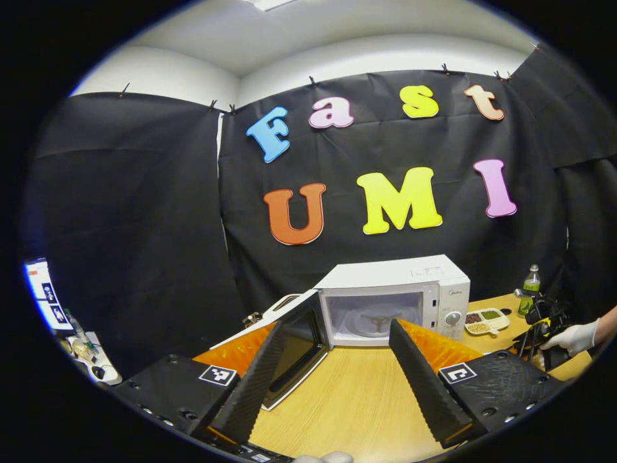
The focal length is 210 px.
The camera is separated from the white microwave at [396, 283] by 43 cm.
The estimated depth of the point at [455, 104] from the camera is 63 cm.
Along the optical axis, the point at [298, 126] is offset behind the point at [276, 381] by 56 cm.
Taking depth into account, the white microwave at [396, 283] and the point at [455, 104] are 97 cm apart.
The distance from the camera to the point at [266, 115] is 96 cm.
